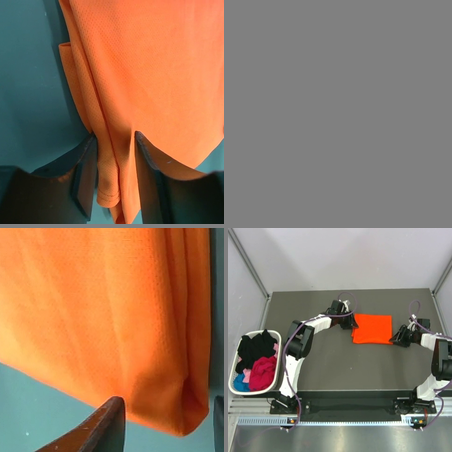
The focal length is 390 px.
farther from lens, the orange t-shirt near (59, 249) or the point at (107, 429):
the orange t-shirt near (59, 249)
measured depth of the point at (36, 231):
17 cm
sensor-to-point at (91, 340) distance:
16 cm
